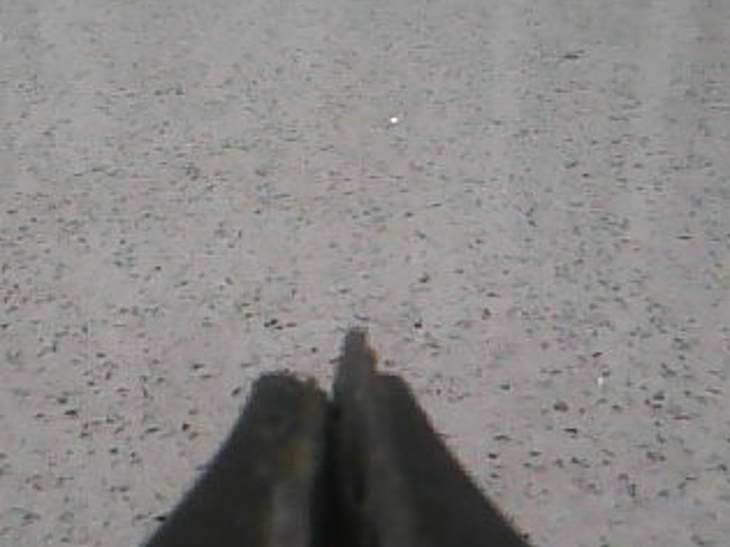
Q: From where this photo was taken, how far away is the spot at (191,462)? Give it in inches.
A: Maybe 8.7 inches.
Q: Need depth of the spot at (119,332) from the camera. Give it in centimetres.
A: The spot at (119,332) sits about 25.7 centimetres away.
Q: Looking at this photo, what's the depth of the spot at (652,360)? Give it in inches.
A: 9.9 inches from the camera.
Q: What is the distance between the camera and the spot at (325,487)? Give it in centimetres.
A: 10.2 centimetres from the camera.
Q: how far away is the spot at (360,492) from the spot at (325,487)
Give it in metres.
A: About 0.006 metres apart.
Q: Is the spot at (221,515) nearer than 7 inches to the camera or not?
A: yes
